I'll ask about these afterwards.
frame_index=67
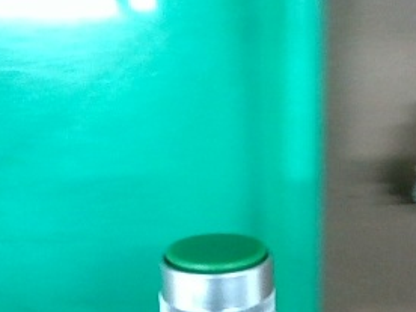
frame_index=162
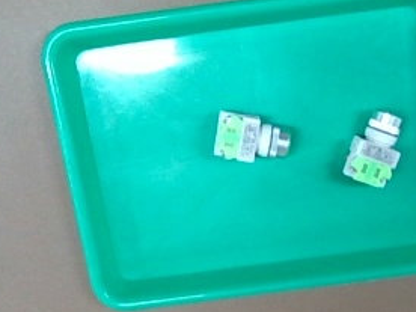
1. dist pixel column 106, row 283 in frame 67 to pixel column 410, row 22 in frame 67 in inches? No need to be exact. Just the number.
6
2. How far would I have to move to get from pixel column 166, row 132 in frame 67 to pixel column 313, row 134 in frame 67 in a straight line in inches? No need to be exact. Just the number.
2
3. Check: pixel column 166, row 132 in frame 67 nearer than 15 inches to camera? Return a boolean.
True
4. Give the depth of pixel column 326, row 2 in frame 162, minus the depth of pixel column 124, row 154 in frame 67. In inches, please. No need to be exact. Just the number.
10
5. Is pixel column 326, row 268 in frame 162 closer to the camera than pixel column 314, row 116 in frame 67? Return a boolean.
False
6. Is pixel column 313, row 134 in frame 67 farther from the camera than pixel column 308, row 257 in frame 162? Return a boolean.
False
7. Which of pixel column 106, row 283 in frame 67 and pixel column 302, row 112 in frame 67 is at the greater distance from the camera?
pixel column 106, row 283 in frame 67
